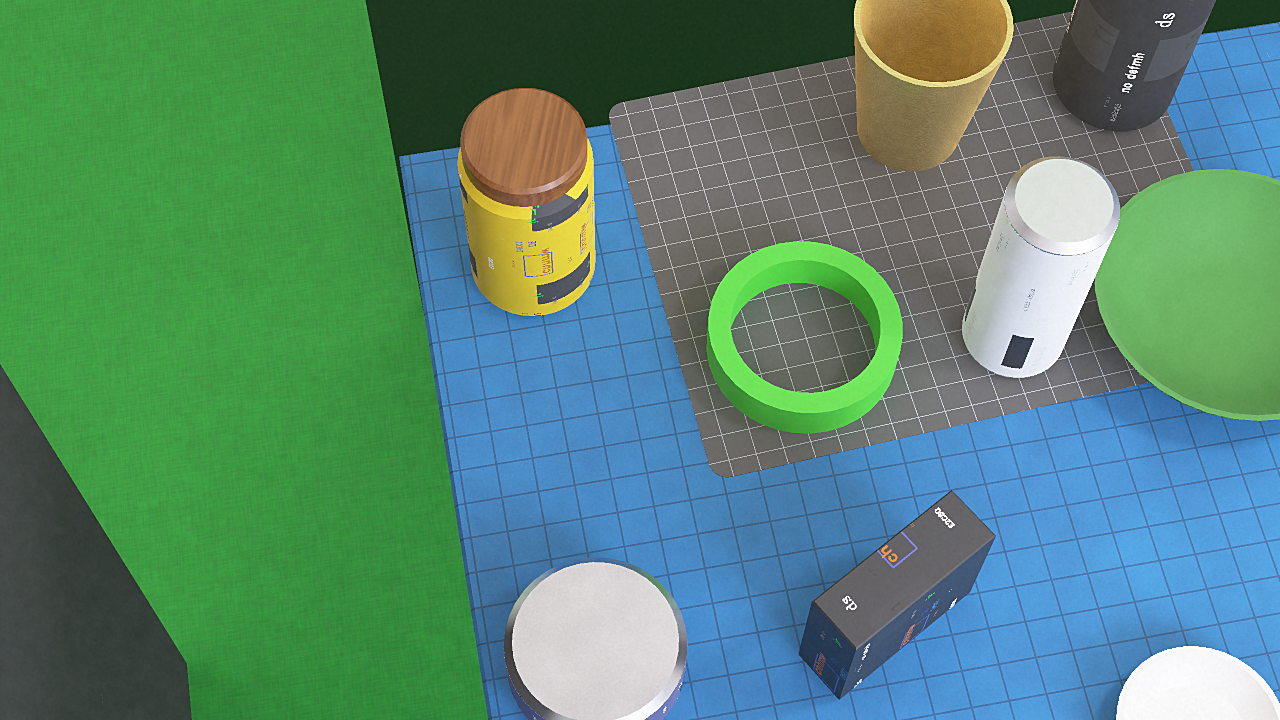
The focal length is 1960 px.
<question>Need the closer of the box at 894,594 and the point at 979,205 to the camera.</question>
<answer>box at 894,594</answer>
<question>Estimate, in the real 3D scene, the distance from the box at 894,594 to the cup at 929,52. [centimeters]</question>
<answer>33.0</answer>
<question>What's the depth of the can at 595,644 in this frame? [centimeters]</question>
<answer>90.3</answer>
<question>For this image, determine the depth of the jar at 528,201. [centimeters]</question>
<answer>91.8</answer>
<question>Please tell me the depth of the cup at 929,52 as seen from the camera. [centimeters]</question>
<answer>105.8</answer>
